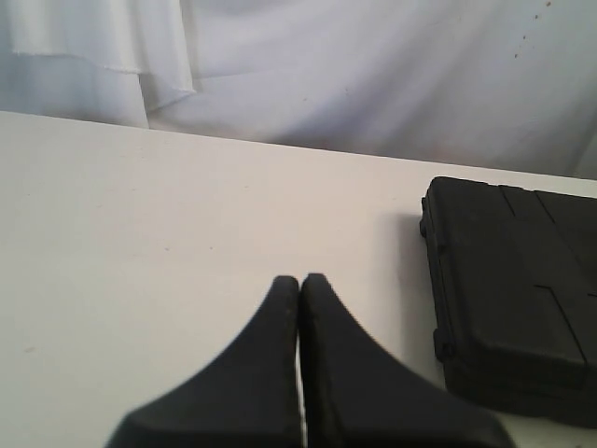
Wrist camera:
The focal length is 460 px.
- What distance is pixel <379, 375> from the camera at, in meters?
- about 0.070 m
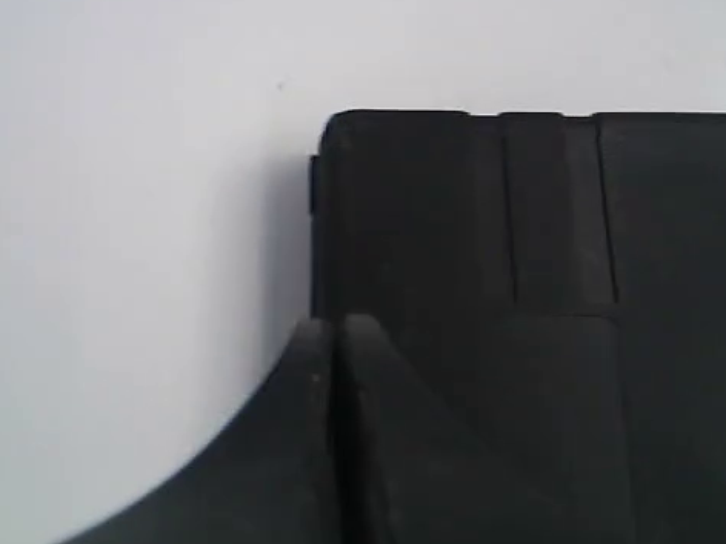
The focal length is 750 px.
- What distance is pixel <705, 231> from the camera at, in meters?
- about 0.297 m
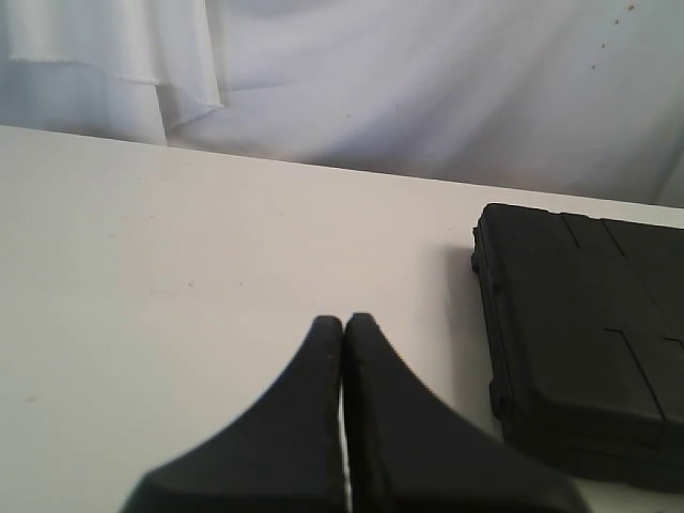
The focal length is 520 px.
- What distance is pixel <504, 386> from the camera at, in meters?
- about 0.336 m
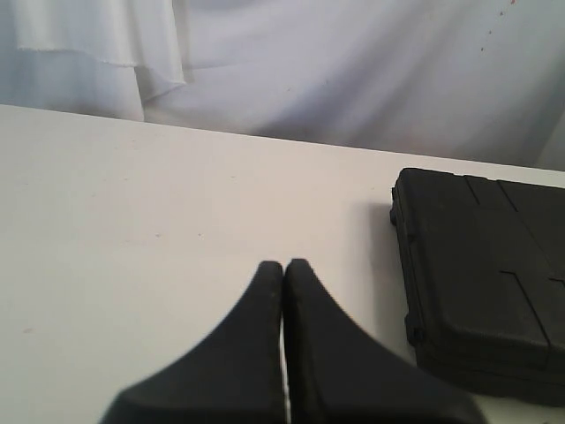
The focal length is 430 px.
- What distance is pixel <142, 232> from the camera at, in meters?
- about 0.455 m
